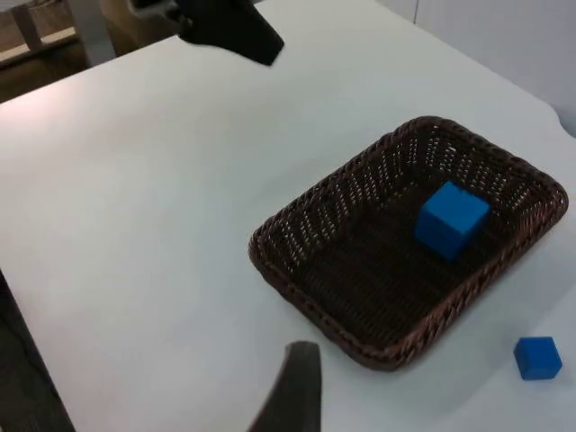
Prompt: Tell me if the cube would slide into a 0.02 meters opening without touching the sides. True or false?
Response: false

Prompt: Depth reading at the cube? Measure in m.
Response: The estimated depth of the cube from the camera is 0.546 meters.

